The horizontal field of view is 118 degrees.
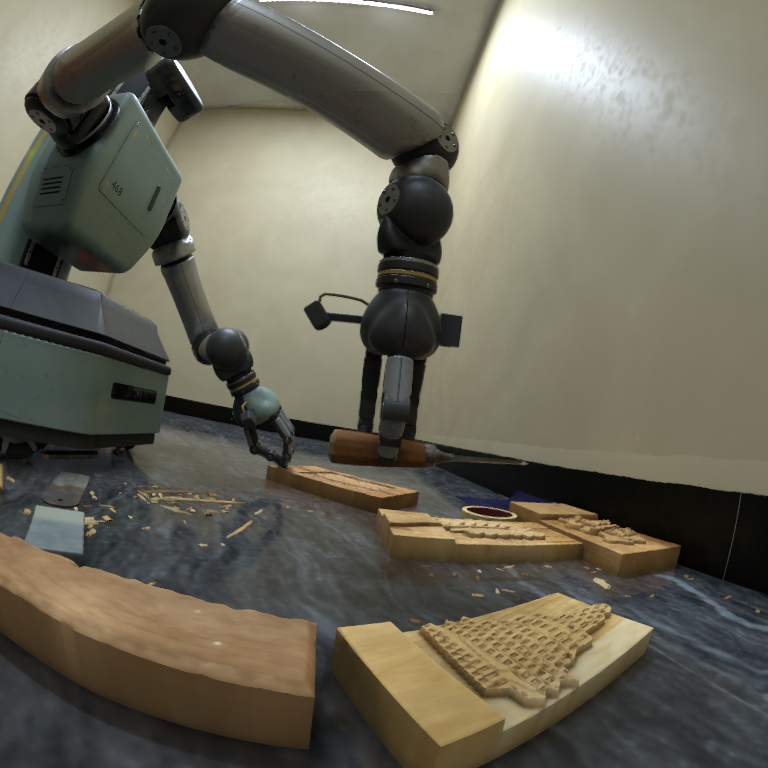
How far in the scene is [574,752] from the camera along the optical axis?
0.088 meters

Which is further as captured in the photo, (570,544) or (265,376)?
(265,376)

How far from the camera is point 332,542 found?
383 millimetres

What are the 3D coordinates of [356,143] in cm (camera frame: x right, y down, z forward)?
(-22.8, -199.5, 264.9)

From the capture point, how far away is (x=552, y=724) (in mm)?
111

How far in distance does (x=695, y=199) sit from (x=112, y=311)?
888 millimetres

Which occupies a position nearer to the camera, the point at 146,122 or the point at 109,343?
the point at 109,343

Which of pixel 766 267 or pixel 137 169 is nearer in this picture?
pixel 766 267

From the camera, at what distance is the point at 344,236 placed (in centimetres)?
254.2

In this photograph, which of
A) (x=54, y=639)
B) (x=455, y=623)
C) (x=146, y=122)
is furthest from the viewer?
(x=146, y=122)

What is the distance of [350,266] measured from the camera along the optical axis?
2521 millimetres

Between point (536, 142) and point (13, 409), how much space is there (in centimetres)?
143.4

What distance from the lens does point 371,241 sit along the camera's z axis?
2.559m

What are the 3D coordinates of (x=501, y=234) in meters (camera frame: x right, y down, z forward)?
(0.437, -0.556, 1.266)

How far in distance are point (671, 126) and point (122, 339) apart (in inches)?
37.43

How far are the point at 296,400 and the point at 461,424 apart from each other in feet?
4.228

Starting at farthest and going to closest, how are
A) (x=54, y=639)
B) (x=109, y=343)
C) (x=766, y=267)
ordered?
(x=109, y=343) > (x=766, y=267) > (x=54, y=639)

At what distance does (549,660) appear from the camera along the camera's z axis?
13.9 cm

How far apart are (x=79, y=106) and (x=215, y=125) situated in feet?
10.427

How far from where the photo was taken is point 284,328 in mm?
2427

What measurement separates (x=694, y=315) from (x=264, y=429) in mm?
2330

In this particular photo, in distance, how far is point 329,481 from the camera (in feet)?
2.091

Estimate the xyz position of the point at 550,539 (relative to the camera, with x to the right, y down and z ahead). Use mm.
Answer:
(210, 196, 410)
